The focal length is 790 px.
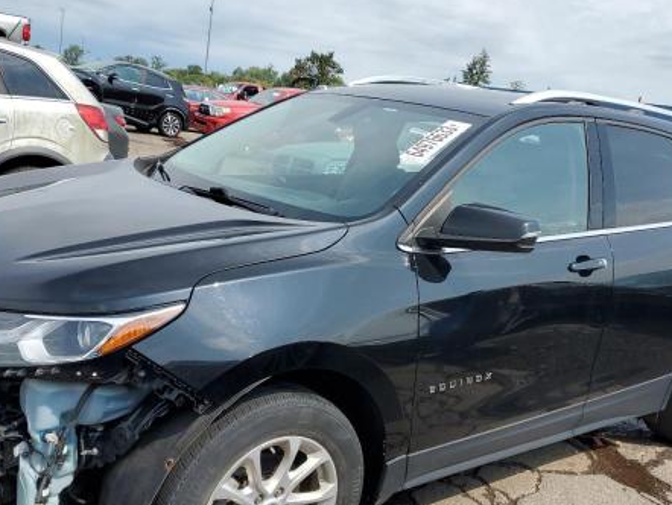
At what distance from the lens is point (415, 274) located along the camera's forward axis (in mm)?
2721

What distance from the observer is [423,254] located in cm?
276

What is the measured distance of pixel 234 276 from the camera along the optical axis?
92.3 inches

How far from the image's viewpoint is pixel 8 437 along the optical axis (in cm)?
211

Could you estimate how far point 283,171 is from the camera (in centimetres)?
333

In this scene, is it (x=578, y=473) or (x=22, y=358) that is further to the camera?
(x=578, y=473)

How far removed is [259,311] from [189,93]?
2127 cm

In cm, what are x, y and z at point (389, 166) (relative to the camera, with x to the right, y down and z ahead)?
(21, -33, 305)

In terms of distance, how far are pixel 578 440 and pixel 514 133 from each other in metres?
2.02

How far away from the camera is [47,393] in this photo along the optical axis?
213 cm

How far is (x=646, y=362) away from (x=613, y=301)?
55cm

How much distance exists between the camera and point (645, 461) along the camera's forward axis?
4191 mm

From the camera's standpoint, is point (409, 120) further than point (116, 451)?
Yes

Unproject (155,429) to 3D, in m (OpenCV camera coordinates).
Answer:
(-0.51, 0.50, 2.21)

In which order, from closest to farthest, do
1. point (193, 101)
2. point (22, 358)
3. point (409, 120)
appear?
1. point (22, 358)
2. point (409, 120)
3. point (193, 101)

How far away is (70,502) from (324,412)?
2.64ft

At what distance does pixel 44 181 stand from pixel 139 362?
4.99ft

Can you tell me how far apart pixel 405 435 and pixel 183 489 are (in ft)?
2.89

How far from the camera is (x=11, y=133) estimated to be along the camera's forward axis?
6.16m

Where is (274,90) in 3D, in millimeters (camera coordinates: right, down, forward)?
(-1619, -4237, 20775)

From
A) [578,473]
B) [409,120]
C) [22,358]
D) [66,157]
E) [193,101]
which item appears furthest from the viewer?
[193,101]

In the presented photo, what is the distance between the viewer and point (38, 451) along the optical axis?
2116mm

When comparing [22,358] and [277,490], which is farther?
[277,490]
